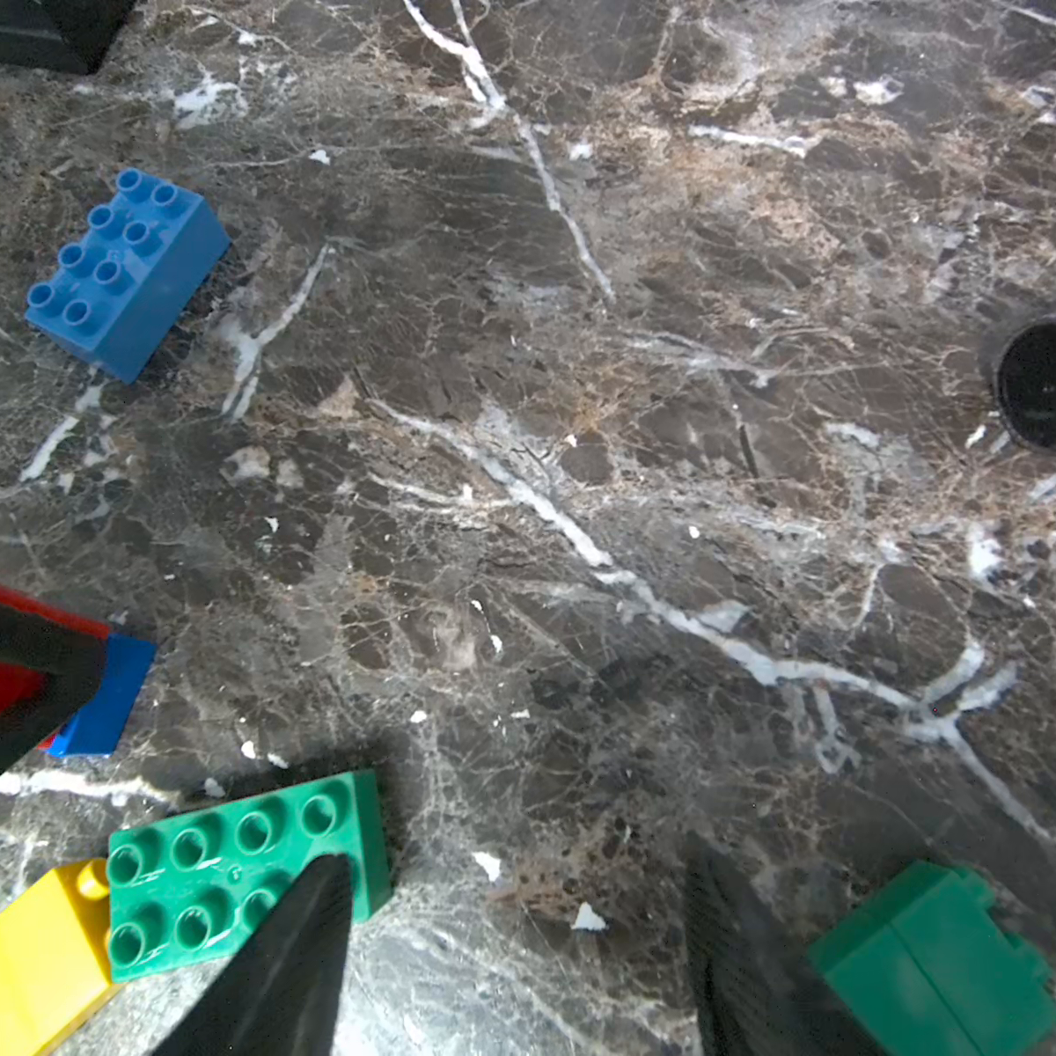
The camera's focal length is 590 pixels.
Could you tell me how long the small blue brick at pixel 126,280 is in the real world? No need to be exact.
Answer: 0.06 meters
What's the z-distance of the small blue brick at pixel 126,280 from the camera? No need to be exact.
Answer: 0.20 meters
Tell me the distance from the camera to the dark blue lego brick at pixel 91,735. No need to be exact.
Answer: 0.17 meters
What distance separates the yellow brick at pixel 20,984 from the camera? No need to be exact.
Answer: 0.15 meters
